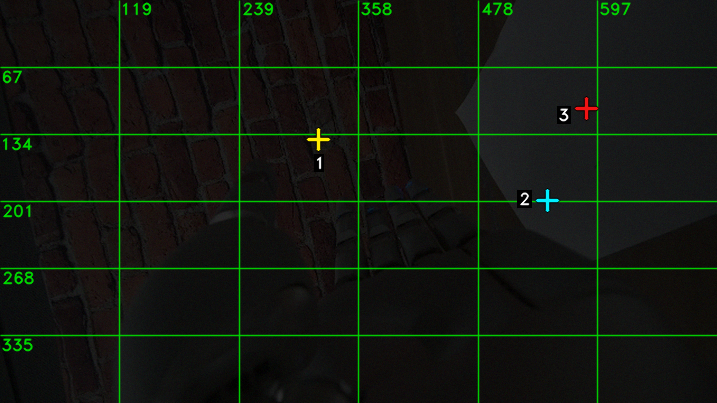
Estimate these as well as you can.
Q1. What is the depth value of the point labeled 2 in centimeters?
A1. 25.2

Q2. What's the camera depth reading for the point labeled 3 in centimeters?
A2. 20.1

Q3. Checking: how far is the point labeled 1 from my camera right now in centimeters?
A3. 58.9

